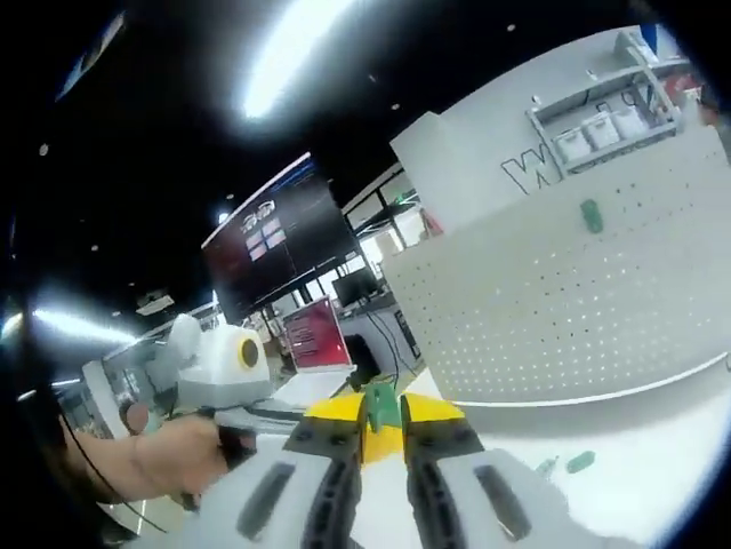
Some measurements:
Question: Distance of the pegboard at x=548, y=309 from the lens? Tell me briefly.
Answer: The range from the camera to the pegboard at x=548, y=309 is 0.296 m.

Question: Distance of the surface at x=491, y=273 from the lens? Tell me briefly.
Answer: The range from the camera to the surface at x=491, y=273 is 0.345 m.

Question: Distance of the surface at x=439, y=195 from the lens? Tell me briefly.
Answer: The range from the camera to the surface at x=439, y=195 is 2.718 m.

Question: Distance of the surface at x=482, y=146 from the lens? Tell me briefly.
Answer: The range from the camera to the surface at x=482, y=146 is 2.274 m.

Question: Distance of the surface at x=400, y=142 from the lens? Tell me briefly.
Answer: The range from the camera to the surface at x=400, y=142 is 2.761 m.

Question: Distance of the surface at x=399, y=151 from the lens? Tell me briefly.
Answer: The range from the camera to the surface at x=399, y=151 is 2.821 m.

